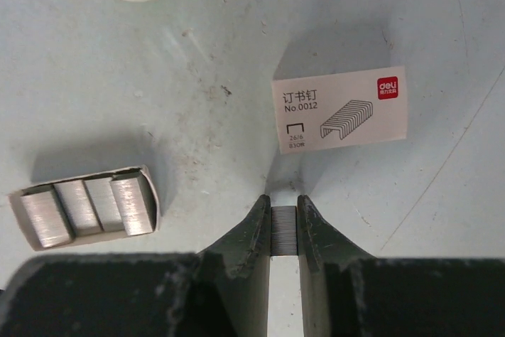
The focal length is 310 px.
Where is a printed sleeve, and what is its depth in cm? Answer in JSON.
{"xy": [341, 109], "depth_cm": 12.3}
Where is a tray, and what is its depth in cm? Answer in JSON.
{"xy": [85, 205], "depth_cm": 13.9}
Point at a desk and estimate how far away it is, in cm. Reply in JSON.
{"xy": [479, 230], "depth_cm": 16.9}
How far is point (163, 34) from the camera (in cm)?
12.4
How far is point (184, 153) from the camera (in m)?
0.142
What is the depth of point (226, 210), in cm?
15.3
